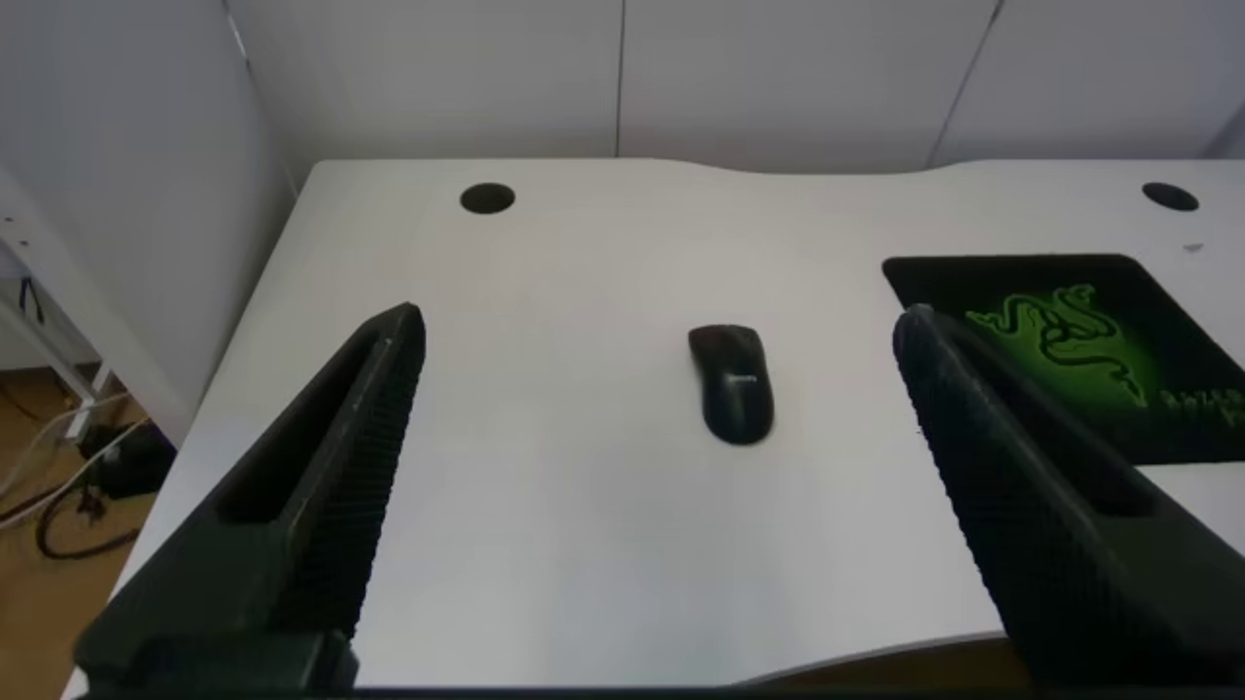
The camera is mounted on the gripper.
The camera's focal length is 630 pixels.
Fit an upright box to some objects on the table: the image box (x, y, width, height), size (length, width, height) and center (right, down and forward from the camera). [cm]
black computer mouse: [689, 325, 85, 120]; [9.6, 5.0, 3.5]; [8.4, 2.7, 49.0] cm

